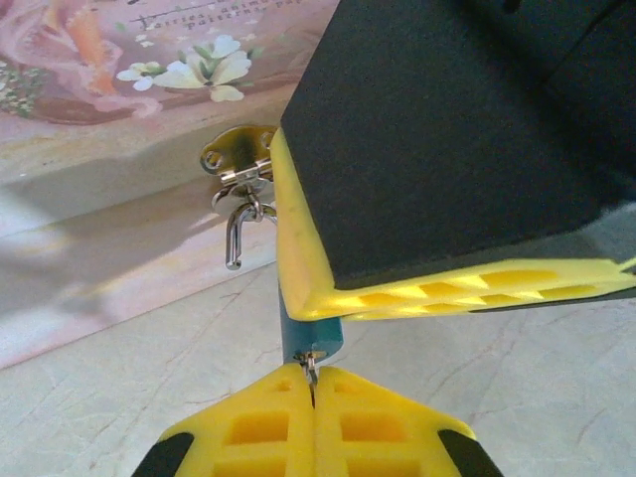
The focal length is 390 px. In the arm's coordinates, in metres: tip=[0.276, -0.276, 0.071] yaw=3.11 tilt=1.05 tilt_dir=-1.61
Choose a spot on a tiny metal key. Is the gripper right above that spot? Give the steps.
Tiny metal key: pixel (311, 366)
Going straight down, the gripper lands at: (315, 387)
Error right in the image ≈ -0.001 m
Error up in the image ≈ 0.003 m
Image right, in the arm's axes = (cos(yaw), sin(yaw)) = (cos(3.11), sin(3.11)) = (-1.000, 0.032)
Image up, in the arm's axes = (-sin(yaw), cos(yaw)) = (-0.032, -1.000)
Move = error right × image right + error up × image up = -0.001 × (-1.000, 0.032) + 0.003 × (-0.032, -1.000) = (0.001, -0.003) m
Target = tip + move = (0.276, -0.276) + (0.001, -0.003) = (0.277, -0.279) m
Distance to move = √(0.001² + (-0.003)²) = 0.003 m
Lined up (within 0.02 m)? 0.003 < 0.02, so yes
